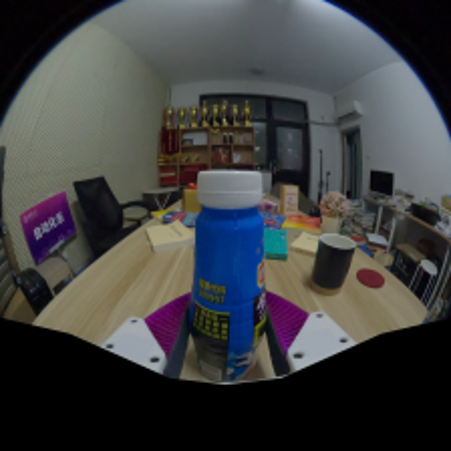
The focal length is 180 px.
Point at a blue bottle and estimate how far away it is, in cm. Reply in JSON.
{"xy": [228, 282], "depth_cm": 10.3}
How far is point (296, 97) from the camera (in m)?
2.917
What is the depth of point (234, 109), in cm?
295.5
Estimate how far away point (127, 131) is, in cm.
197.6
